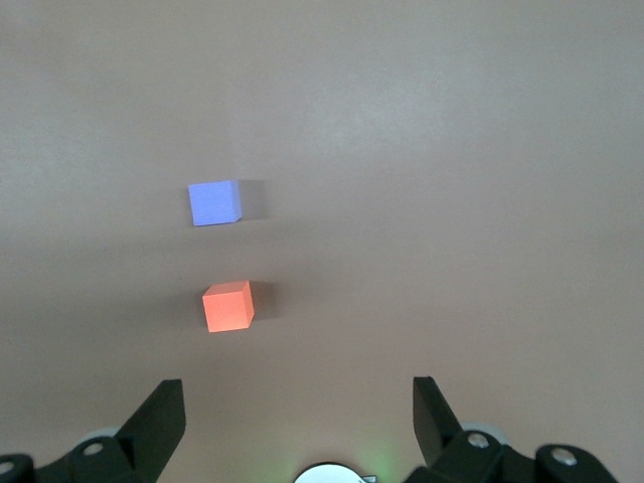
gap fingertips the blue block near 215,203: 17 inches
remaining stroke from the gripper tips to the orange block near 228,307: 17 inches
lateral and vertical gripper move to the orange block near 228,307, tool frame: 5 inches left and 3 inches down
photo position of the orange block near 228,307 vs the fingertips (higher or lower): higher
